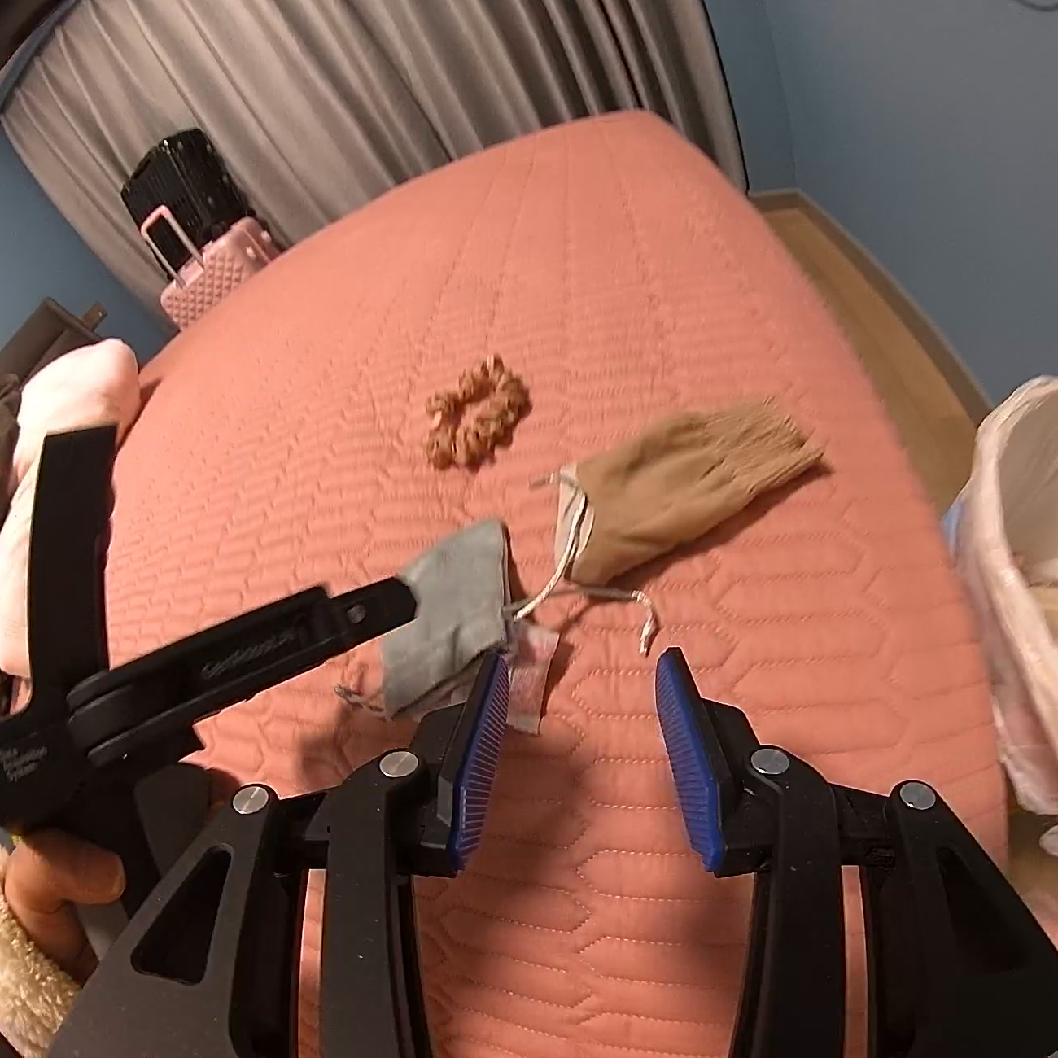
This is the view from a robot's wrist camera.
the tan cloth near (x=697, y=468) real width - 0.053 metres
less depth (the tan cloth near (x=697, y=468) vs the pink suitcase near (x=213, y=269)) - the tan cloth
